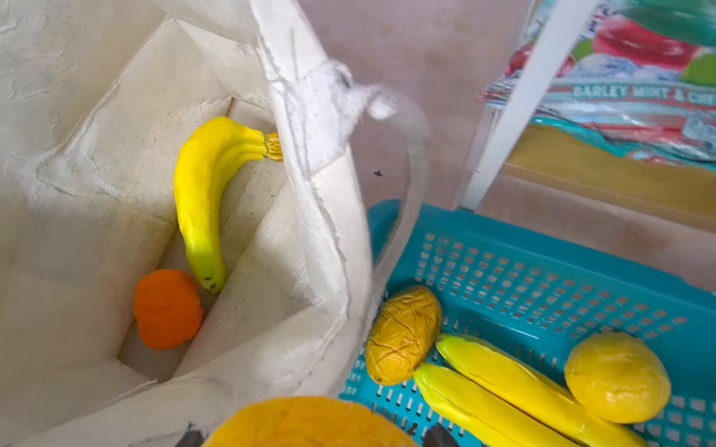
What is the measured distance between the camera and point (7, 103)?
0.807 ft

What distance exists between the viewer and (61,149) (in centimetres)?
30.0

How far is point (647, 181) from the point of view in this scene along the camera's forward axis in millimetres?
211

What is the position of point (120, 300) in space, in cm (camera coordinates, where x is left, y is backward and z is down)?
(23.6, -34.4, 7.2)

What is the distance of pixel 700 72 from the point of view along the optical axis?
0.653 feet

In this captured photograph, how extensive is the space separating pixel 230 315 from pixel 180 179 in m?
0.13

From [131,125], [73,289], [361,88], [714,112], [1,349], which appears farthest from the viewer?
[131,125]

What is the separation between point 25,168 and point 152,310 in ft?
0.50

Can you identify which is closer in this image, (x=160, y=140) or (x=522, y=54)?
(x=522, y=54)

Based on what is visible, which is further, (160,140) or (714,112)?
(160,140)

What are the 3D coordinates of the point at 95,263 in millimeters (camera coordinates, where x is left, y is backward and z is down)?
(248, -325, 35)

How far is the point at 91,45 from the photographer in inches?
10.72

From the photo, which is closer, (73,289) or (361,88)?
(361,88)

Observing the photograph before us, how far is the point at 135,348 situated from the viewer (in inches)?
13.79

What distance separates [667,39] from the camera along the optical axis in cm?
20.3

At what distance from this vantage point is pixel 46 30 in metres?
0.24

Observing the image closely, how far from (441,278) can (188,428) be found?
22.8 cm

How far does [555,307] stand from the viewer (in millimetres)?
300

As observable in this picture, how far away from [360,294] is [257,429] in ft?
0.34

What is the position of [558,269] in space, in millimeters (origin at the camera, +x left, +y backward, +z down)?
(-130, -264, 29)

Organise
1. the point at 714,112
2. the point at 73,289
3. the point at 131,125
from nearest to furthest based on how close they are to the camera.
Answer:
1. the point at 714,112
2. the point at 73,289
3. the point at 131,125

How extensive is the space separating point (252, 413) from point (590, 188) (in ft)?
0.68

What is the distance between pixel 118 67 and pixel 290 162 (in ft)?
0.83
